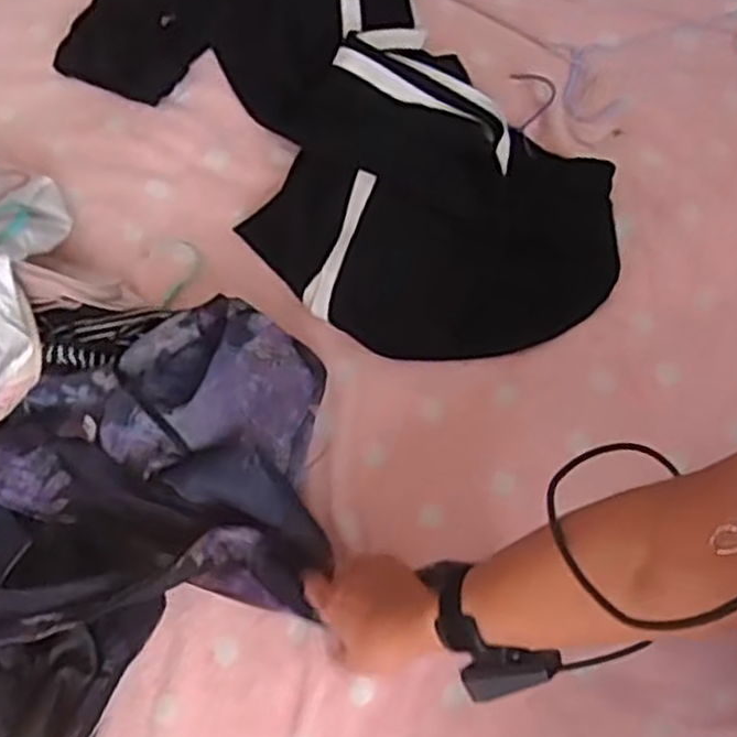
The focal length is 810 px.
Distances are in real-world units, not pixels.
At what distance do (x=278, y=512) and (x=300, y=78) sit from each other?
0.469 m

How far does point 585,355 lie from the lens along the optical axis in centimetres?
77.3

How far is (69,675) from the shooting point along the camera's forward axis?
0.674 metres

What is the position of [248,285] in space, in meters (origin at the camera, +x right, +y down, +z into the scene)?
(-0.116, -0.079, 0.826)

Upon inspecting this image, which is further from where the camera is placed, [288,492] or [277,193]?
[277,193]

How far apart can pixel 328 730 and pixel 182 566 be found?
0.186 metres

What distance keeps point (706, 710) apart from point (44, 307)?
698 millimetres

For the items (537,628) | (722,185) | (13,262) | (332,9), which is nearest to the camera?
(537,628)

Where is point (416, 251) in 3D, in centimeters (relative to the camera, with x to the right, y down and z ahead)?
(4.9, -11.1, 80.0)

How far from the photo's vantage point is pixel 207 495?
2.344 feet

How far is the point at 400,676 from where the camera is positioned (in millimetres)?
668

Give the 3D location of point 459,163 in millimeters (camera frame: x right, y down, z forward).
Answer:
(95, -205, 838)

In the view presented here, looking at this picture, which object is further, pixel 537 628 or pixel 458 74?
pixel 458 74

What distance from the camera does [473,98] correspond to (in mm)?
832

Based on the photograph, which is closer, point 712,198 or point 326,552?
point 326,552

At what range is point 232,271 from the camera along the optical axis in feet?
2.751

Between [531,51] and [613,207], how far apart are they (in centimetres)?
23.2

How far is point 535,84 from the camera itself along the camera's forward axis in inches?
35.72

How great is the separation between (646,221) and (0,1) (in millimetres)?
794

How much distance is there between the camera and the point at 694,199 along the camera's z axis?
0.832m

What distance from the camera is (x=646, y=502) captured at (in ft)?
1.413

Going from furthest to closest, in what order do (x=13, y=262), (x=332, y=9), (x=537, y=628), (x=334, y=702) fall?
(x=332, y=9) > (x=13, y=262) > (x=334, y=702) > (x=537, y=628)

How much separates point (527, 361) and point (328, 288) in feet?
0.668
